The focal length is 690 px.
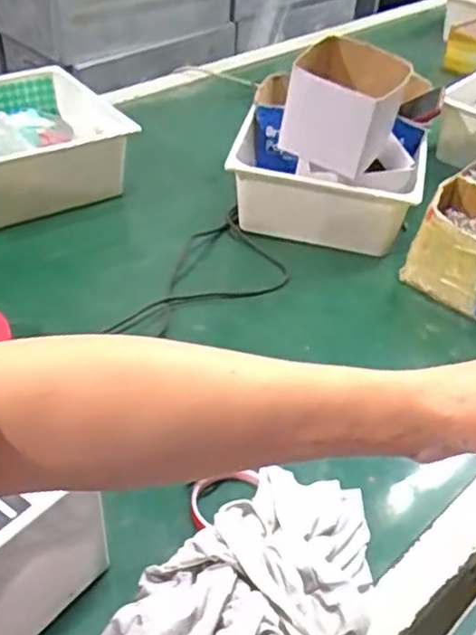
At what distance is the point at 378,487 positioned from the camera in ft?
2.341

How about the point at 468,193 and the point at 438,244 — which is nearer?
the point at 438,244

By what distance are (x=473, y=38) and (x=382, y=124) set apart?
37.41 inches

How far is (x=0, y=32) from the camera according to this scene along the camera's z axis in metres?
1.829

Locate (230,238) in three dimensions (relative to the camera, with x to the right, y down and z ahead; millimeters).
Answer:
(-11, -120, 1084)

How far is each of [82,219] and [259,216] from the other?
273mm

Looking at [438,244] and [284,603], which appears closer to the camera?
[284,603]

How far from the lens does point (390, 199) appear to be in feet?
3.258

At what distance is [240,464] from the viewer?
313 millimetres

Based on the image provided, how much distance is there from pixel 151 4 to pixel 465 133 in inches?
38.83

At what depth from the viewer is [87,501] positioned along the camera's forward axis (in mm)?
628

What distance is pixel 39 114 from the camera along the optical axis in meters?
1.187

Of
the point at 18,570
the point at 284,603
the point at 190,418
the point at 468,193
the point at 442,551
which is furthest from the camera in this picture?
the point at 468,193

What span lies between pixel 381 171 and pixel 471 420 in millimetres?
782

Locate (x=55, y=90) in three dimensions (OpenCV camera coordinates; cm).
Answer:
(-30.1, -37.2, 119.1)

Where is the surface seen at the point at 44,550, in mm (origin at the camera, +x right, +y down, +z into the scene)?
(-172, 207, 599)

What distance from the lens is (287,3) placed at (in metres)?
2.056

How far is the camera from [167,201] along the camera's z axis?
102.3 cm

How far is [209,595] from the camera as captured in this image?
1.699 feet

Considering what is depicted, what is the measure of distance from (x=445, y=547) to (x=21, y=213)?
76.0 cm

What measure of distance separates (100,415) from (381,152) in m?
0.837

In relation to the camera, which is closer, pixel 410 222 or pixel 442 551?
pixel 442 551

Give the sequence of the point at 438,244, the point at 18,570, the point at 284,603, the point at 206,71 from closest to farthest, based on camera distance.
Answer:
the point at 284,603 < the point at 18,570 < the point at 438,244 < the point at 206,71
